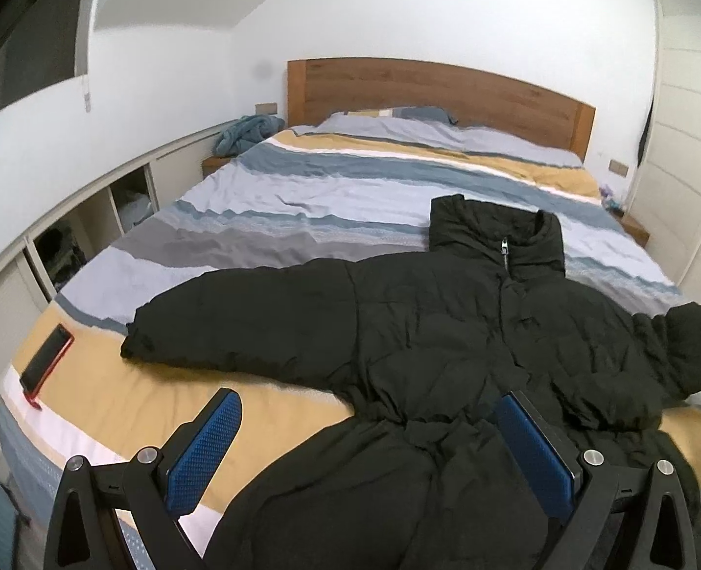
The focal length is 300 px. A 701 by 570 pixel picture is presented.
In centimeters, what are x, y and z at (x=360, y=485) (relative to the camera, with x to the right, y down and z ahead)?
(0.5, 16.1, 20.6)

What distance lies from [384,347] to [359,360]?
32 millimetres

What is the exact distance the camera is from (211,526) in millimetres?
202

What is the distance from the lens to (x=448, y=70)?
129.0 centimetres

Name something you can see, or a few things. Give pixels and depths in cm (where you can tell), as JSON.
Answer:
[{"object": "wooden headboard", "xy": [437, 92], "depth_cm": 138.0}, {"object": "white wardrobe", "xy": [697, 166]}, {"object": "black puffer jacket", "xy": [462, 342], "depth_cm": 34.7}, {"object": "striped bed", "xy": [276, 200], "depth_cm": 78.6}, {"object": "red case", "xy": [46, 357]}]

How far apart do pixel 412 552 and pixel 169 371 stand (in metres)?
0.361

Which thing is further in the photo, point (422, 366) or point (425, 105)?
point (425, 105)

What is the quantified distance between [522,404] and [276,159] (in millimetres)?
1170

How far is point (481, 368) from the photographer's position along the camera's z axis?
303 mm

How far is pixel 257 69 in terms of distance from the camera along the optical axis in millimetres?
1544

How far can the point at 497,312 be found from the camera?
0.409 meters

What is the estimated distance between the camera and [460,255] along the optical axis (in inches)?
19.98

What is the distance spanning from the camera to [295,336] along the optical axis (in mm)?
349

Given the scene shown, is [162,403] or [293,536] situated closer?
[293,536]

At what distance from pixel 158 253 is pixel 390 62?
1.544 meters

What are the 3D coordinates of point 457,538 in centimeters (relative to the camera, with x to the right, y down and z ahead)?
(7.6, 18.7, 15.5)

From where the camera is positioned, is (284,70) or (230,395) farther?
(284,70)

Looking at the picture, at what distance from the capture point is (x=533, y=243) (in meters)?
0.485
